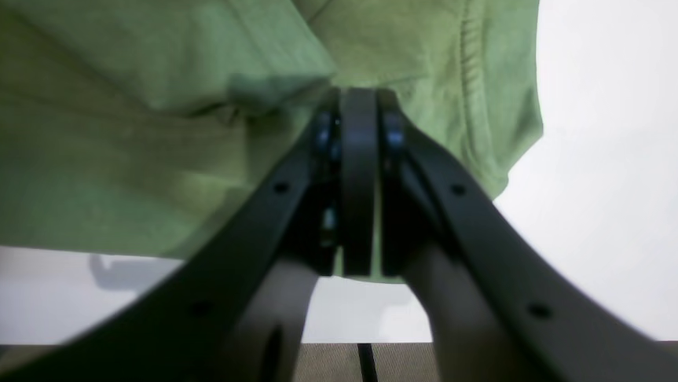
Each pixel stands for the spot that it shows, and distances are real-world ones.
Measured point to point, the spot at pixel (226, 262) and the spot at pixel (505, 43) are 11.9 cm apart.
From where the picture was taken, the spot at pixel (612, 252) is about 20.3 cm away.
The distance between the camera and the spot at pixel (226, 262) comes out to 6.8 cm.
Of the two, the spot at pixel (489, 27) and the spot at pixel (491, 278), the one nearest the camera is the spot at pixel (491, 278).
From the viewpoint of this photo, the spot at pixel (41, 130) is 14.2 cm away.
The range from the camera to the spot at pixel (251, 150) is 14.9 cm.
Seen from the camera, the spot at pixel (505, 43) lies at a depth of 14.0 cm.
